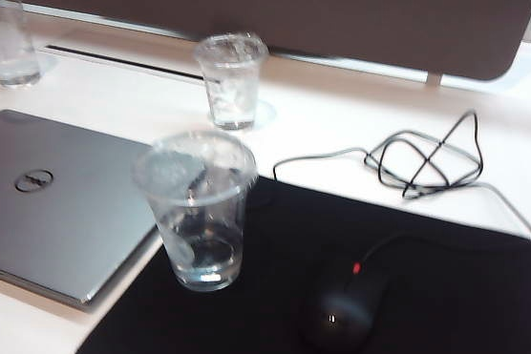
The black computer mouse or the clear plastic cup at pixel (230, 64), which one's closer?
black computer mouse
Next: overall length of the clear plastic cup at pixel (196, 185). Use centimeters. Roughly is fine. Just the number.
13
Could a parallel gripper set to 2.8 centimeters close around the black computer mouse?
no
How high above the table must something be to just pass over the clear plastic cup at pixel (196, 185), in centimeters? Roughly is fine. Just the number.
13
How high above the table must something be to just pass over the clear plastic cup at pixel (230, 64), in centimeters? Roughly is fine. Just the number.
11
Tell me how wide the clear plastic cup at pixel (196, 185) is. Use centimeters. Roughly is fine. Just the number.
8
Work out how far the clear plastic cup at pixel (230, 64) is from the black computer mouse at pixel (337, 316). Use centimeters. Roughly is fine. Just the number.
34
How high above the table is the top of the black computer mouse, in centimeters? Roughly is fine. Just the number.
3
